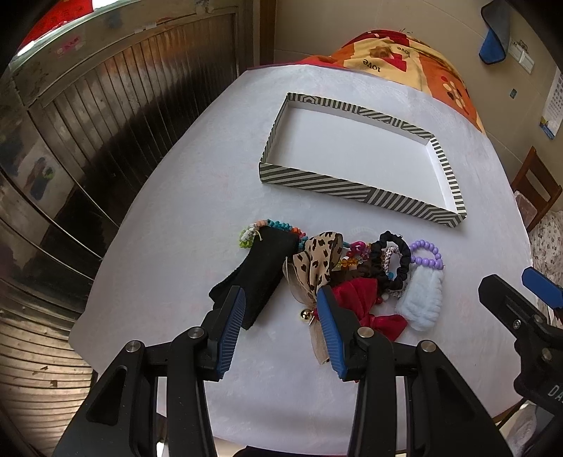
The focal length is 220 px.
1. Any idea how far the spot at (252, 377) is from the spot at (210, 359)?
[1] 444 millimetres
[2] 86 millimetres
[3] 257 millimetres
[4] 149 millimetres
[4] 149 millimetres
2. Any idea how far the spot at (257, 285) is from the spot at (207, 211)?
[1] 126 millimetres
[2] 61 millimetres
[1] 126 millimetres
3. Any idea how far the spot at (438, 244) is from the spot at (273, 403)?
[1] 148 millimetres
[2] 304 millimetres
[2] 304 millimetres
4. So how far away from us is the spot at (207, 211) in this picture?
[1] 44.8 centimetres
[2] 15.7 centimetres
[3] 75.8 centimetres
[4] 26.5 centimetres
[4] 26.5 centimetres
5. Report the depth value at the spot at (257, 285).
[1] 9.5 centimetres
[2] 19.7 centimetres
[2] 19.7 centimetres
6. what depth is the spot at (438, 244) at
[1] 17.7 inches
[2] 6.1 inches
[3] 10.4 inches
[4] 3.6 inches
[3] 10.4 inches
